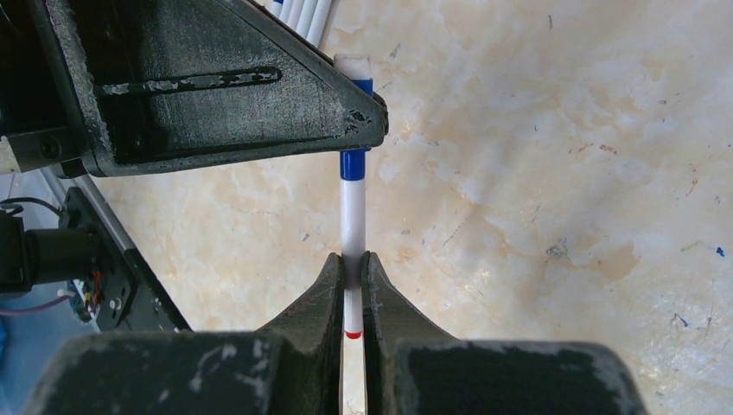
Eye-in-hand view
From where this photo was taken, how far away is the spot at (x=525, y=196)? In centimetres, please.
Approximately 20.0cm.
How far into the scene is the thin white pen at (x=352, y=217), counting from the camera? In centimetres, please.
That's 13.3cm.
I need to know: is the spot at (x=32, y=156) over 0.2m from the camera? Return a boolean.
false
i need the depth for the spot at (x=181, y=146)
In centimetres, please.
The depth is 11.4cm.
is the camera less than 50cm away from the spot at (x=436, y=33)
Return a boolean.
true
